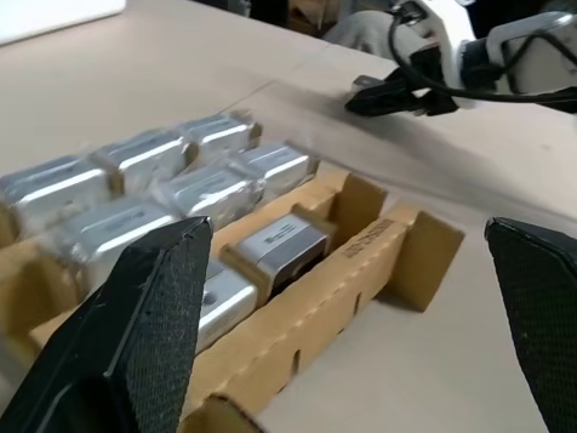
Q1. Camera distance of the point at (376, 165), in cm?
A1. 37.6

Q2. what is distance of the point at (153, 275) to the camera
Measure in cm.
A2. 7.2

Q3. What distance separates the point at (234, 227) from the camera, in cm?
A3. 21.2

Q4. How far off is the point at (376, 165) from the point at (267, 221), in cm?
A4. 17.6

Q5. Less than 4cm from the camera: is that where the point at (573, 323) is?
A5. No.

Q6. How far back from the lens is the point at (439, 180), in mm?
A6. 375

